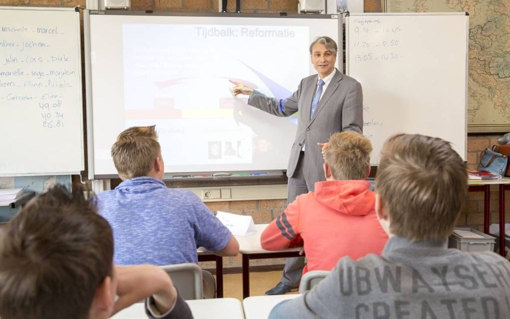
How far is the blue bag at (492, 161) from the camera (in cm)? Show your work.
Edges: (480, 156), (508, 163)
Actual size ≈ 23.8 cm
Size in the image = √((508 - 480)² + (163 - 156)²) = 29 px
Focal length ≈ 420 px
Depth = focal length · actual size / size in the image = 420 · 23.8 / 29 = 344.7 cm
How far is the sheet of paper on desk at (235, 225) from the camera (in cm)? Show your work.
Edges: (215, 216), (254, 222)
Actual size ≈ 19.0 cm
Size in the image = √((254 - 215)² + (222 - 216)²) = 39 px
Depth = focal length · actual size / size in the image = 420 · 19.0 / 39 = 204.6 cm
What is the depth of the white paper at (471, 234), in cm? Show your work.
Edges: (454, 232), (484, 237)
Actual size ≈ 24.4 cm
Size in the image = √((484 - 454)² + (237 - 232)²) = 30 px
Depth = focal length · actual size / size in the image = 420 · 24.4 / 30 = 341.6 cm
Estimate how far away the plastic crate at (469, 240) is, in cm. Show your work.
Edges: (449, 238), (495, 242)
Actual size ≈ 35.6 cm
Size in the image = √((495 - 449)² + (242 - 238)²) = 46 px
Depth = focal length · actual size / size in the image = 420 · 35.6 / 46 = 325.0 cm
